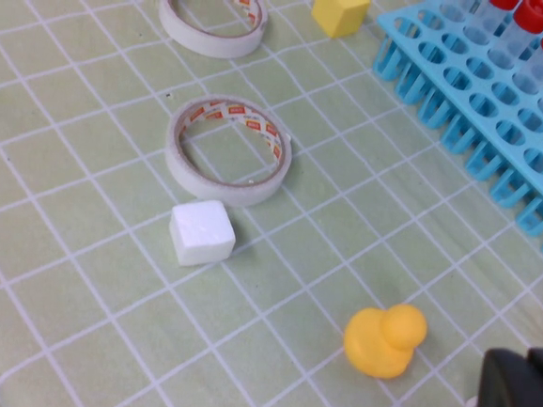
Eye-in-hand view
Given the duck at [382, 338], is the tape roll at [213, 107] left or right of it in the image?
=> left
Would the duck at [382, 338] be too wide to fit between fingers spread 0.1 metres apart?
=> nope
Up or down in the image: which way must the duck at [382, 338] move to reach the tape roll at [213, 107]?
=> up
